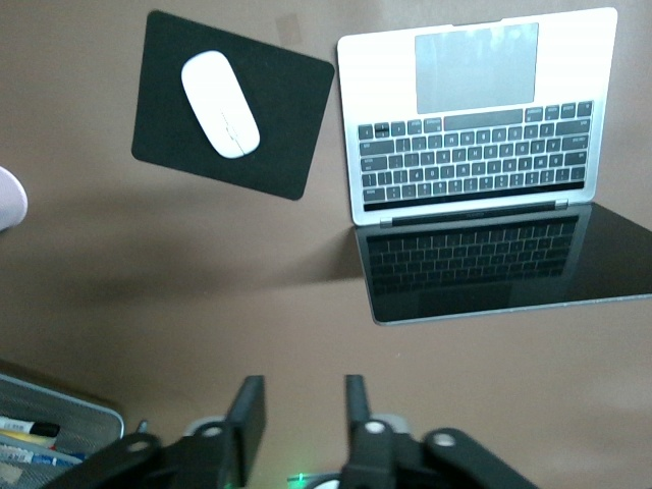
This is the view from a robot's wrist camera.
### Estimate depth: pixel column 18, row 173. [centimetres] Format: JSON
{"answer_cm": 46.8}

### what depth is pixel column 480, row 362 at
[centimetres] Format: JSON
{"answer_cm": 57.3}

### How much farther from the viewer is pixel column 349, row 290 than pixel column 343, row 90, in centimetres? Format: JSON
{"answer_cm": 9.1}

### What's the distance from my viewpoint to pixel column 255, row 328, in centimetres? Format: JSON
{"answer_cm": 54.6}

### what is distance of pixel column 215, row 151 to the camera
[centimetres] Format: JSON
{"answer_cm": 46.4}

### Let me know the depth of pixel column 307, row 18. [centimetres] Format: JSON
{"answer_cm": 42.1}

